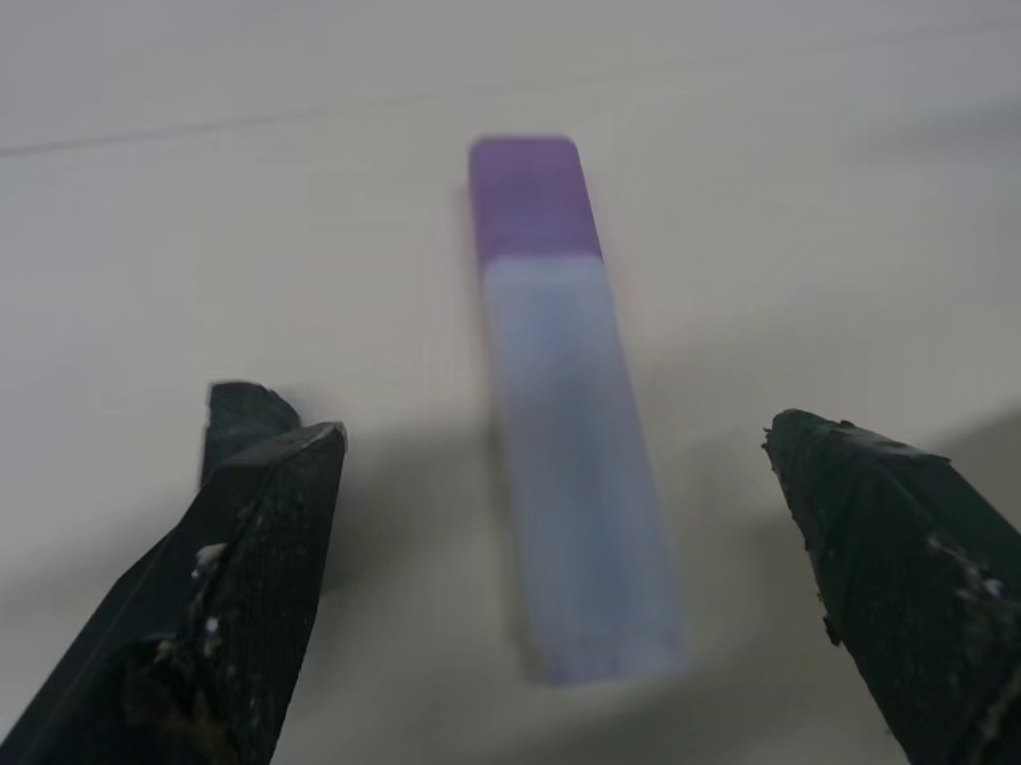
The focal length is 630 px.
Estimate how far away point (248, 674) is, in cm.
6.5
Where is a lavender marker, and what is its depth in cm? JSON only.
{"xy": [567, 431], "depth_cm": 11.6}
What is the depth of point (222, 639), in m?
0.06
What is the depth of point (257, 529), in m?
0.07
